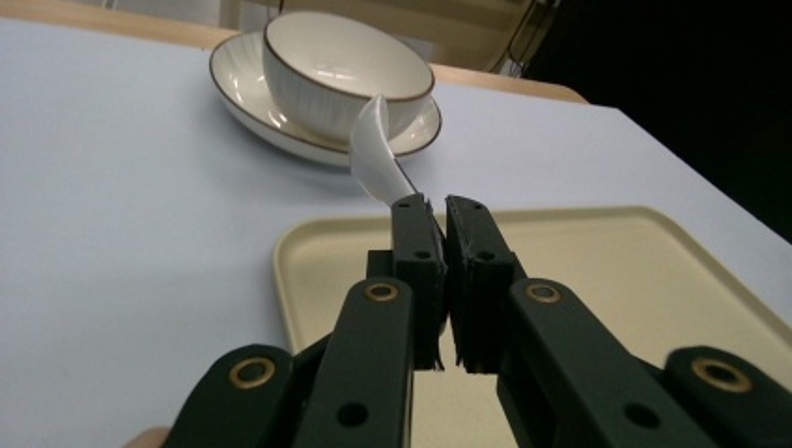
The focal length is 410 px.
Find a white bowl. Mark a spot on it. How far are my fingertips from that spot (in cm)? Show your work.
Where the fingertips would meet: at (432, 247), depth ≈ 11.2 cm
White bowl: at (337, 62), depth ≈ 31.1 cm
Ahead = object depth - fingertip depth = 31.1 - 11.2 = 19.9 cm
Right of the fingertips ≈ -5.5 cm
Down from the fingertips ≈ -13.1 cm
Distance = sqrt(ahead^2 + right^2 + down^2) = sqrt(19.9^2 + (-5.5)^2 + (-13.1)^2) = 24.5 cm
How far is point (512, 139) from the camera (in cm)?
42.8
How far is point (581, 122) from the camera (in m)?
0.54
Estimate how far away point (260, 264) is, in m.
0.21
